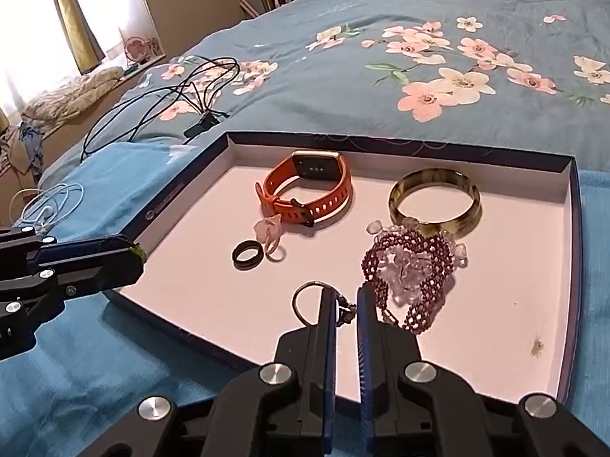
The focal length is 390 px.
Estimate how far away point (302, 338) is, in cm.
9.5
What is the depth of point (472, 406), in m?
0.068
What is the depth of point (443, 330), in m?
0.189
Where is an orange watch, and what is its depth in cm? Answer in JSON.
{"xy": [300, 164], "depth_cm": 30.5}
